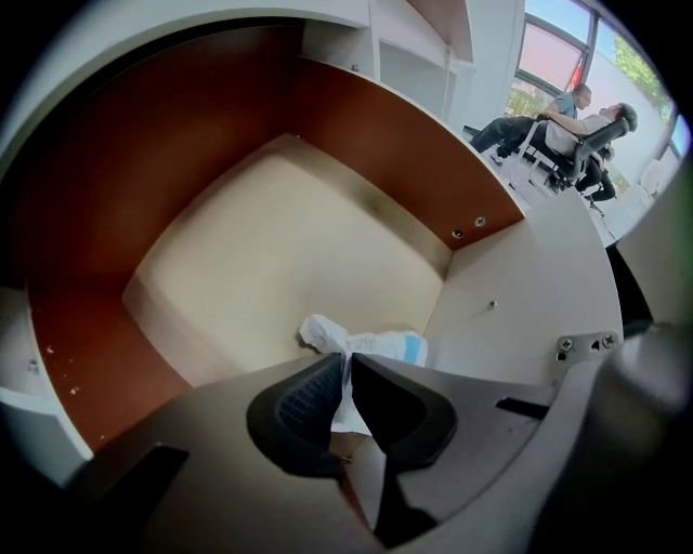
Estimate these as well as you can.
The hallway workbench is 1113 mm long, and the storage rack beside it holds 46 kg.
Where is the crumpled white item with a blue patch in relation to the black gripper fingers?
Between the fingertips
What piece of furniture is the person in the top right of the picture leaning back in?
Chair
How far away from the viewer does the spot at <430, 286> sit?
About 0.196m.
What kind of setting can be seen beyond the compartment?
It is a bright indoor room with large windows.
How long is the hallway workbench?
The hallway workbench is 1113 mm long.
